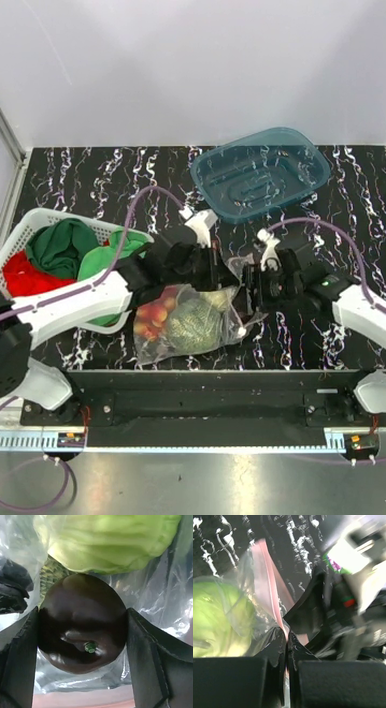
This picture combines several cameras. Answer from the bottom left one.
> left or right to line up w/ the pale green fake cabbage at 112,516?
Right.
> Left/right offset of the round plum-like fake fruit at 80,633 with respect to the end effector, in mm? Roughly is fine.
Left by 2mm.
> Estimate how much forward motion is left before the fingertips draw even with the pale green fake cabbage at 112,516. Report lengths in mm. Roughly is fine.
51mm.
